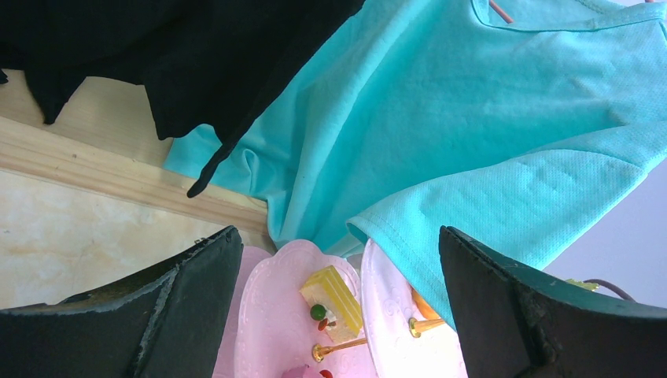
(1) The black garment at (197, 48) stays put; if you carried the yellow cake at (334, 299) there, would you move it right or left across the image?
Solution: left
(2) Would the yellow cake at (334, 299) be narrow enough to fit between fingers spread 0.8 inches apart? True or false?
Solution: false
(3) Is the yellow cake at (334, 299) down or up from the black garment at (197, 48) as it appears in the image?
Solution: down
